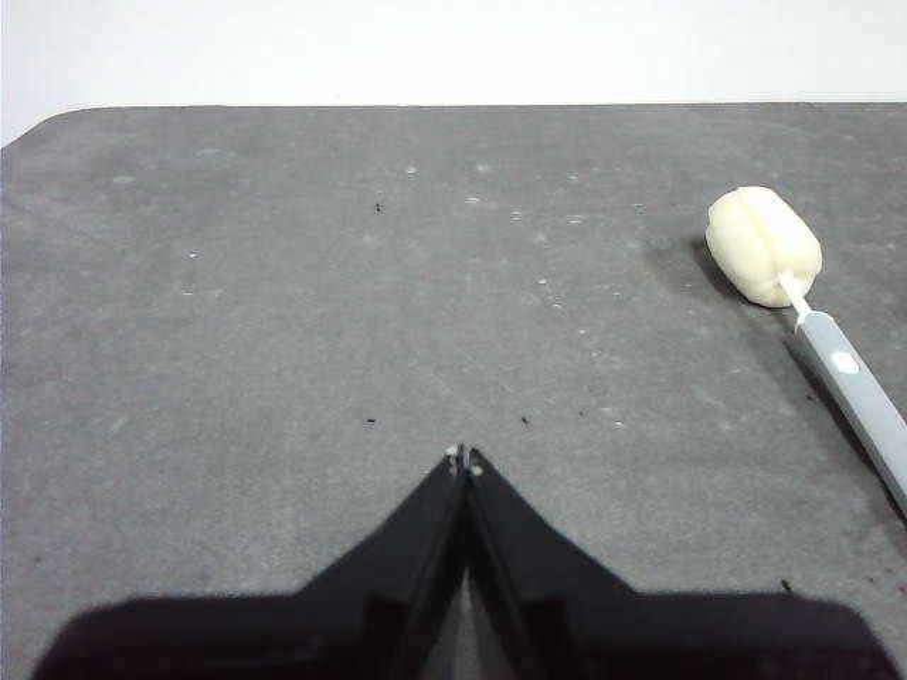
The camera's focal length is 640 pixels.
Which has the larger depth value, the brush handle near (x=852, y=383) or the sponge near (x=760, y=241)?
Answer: The sponge.
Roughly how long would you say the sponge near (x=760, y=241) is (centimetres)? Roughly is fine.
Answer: ~8 cm.
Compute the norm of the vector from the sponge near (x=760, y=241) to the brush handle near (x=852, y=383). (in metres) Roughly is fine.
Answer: ~0.10 m.
